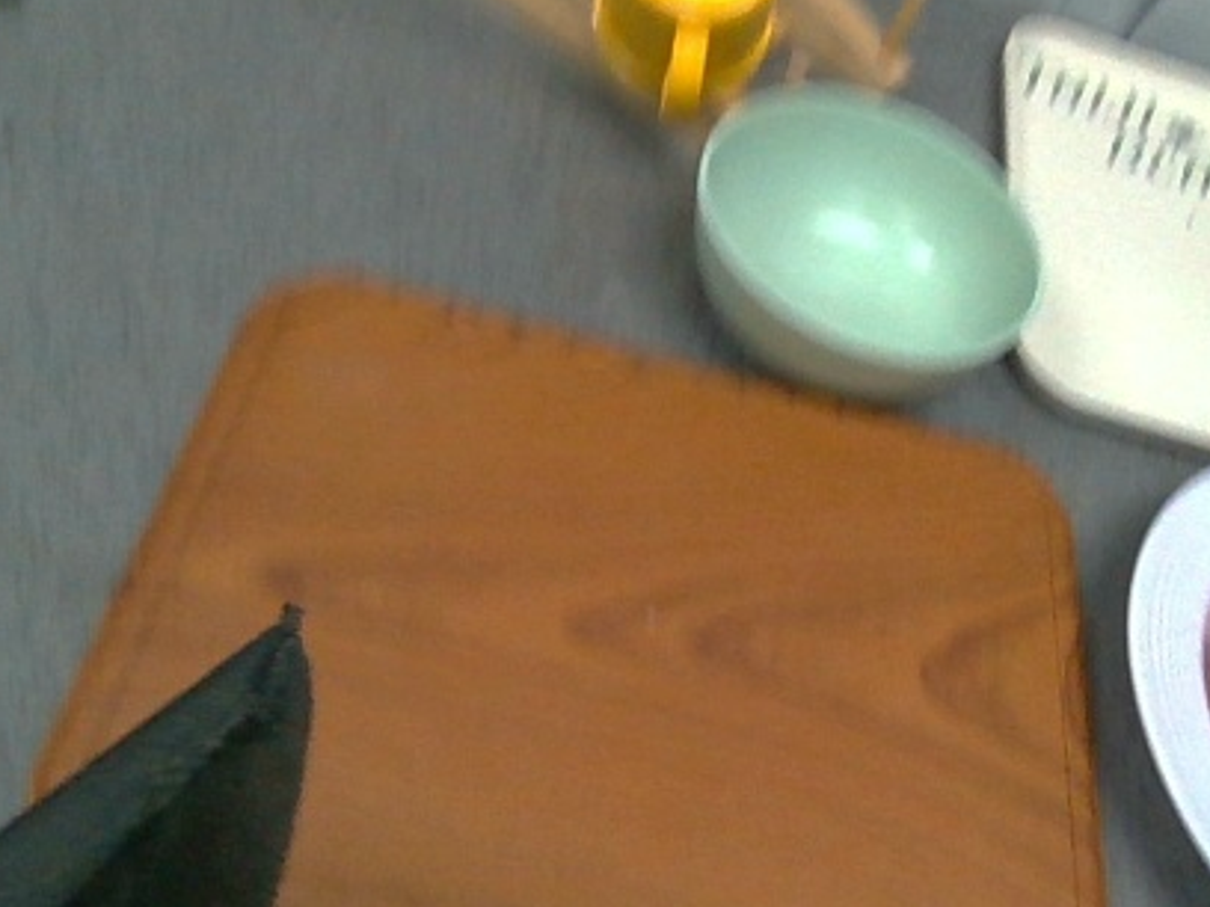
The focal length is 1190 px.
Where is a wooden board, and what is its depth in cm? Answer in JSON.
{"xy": [704, 727], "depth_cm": 35.0}
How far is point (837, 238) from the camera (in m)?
0.490
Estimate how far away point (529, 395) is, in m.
0.405
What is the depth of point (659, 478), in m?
0.398
